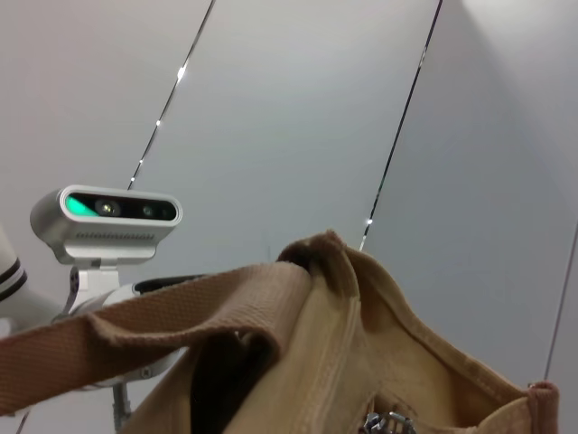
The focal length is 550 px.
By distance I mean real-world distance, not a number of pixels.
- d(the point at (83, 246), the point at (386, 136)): 32.6 inches.
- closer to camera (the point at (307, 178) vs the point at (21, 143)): The point at (21, 143).
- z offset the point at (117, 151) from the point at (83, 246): 20.2 inches.
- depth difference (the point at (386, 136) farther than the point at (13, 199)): 12.3 inches.
